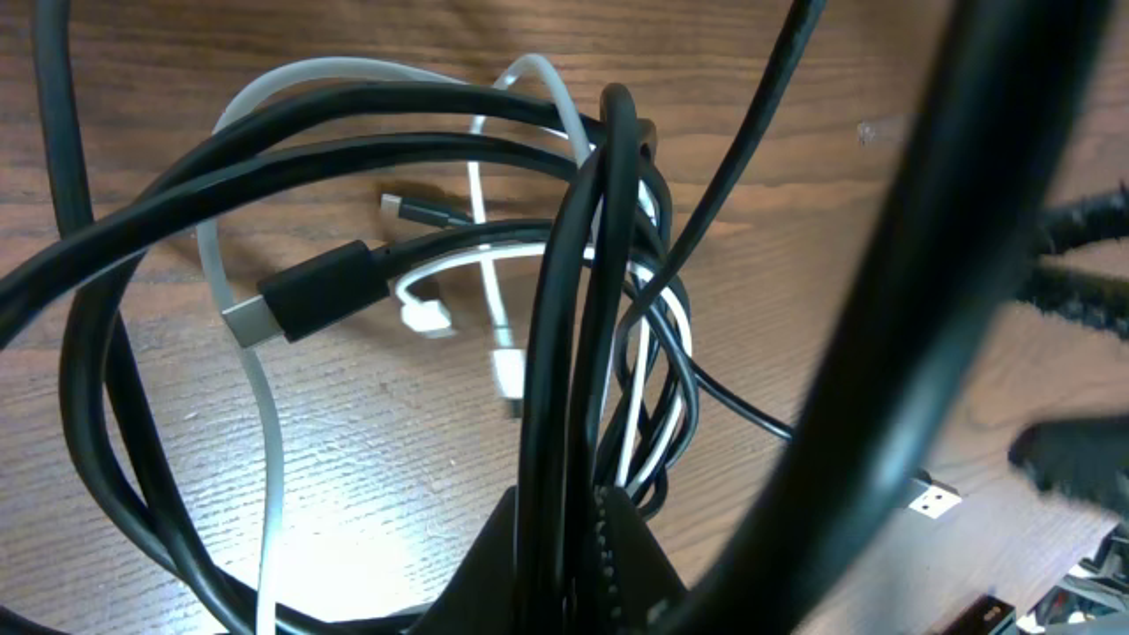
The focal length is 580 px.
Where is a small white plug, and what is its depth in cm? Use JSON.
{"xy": [426, 316], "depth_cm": 22.9}
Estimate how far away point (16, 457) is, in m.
0.170
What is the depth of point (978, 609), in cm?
52.6
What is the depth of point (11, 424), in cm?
16.8
